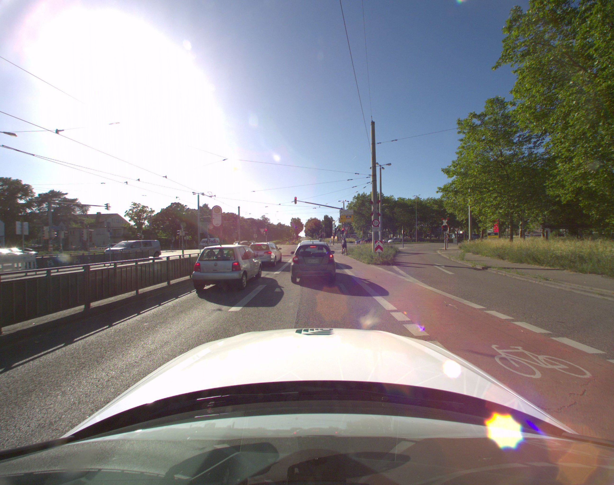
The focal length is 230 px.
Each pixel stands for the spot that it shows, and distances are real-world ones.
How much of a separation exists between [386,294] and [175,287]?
22.3ft

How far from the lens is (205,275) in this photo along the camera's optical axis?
705cm

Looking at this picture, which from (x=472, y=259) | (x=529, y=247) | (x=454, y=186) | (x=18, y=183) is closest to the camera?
(x=529, y=247)

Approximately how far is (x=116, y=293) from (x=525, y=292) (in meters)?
11.2

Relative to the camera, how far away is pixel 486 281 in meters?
8.36

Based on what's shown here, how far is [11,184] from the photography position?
58.4 meters

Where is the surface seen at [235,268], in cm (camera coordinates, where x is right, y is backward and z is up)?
(-239, -721, -85)

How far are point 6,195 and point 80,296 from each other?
90.4 metres

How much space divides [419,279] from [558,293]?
367cm

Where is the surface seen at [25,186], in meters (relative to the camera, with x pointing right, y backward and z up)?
(-76.45, -61.38, 14.26)

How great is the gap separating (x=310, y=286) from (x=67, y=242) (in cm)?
8725

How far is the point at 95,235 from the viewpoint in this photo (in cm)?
6710

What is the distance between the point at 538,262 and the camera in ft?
37.5

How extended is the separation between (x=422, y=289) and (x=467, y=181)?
67.7 feet

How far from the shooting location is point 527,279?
28.9 ft

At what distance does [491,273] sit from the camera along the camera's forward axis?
10.2 meters

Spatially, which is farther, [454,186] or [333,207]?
[333,207]

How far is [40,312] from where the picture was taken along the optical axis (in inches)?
168

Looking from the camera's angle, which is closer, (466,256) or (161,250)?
(466,256)

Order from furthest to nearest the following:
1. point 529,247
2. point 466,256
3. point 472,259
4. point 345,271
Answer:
point 466,256
point 472,259
point 529,247
point 345,271

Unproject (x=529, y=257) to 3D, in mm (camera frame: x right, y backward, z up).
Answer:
(11002, -11565, -797)

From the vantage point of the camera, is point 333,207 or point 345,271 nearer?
point 345,271

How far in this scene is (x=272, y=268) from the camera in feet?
42.6
